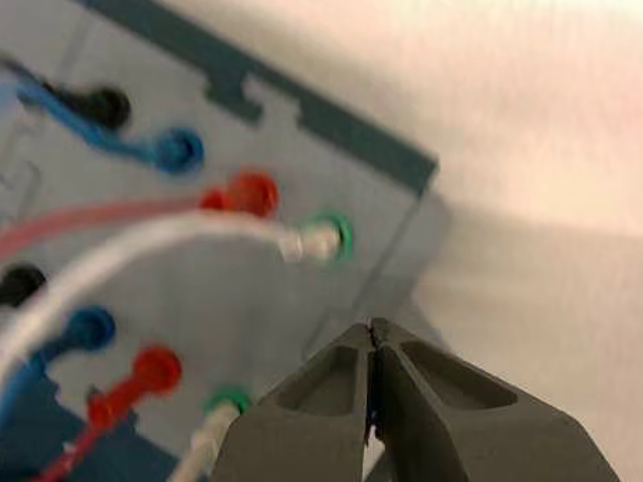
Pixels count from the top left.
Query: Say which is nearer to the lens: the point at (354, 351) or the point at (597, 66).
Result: the point at (354, 351)
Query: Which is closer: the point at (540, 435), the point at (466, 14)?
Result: the point at (540, 435)
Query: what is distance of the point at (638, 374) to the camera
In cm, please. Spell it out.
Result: twenty-three centimetres
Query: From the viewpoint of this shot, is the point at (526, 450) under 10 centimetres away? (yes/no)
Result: yes
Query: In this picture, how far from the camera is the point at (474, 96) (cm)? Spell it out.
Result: twenty-two centimetres
